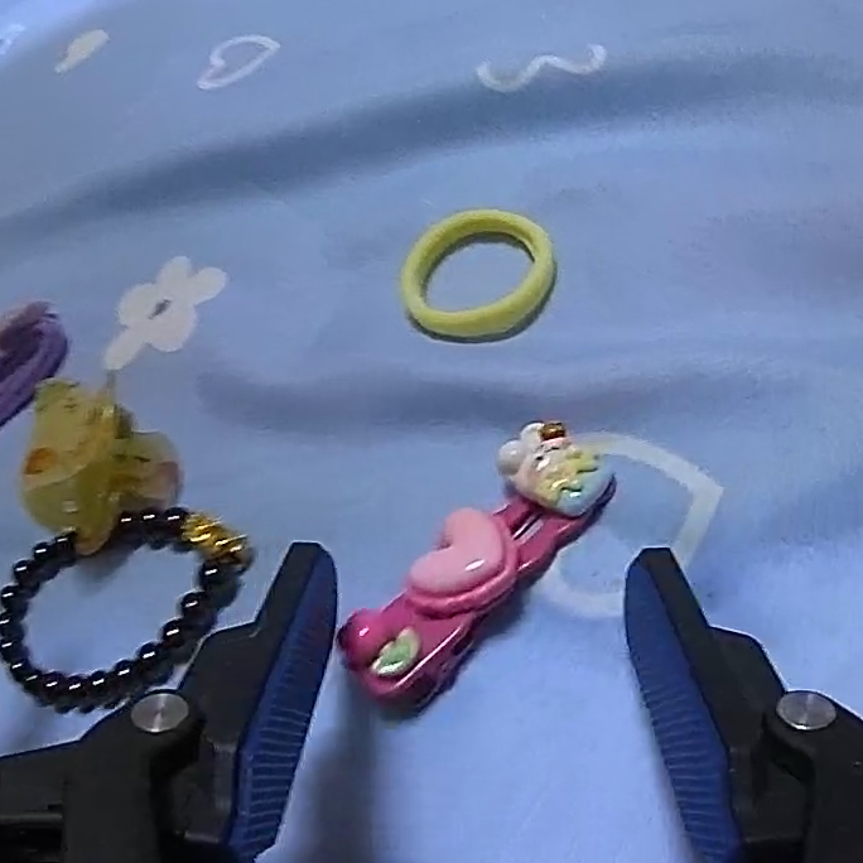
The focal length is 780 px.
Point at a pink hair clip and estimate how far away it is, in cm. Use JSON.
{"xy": [405, 651], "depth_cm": 12.3}
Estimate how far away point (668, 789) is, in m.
0.10
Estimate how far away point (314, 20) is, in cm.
29.3
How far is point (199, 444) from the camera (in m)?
0.18
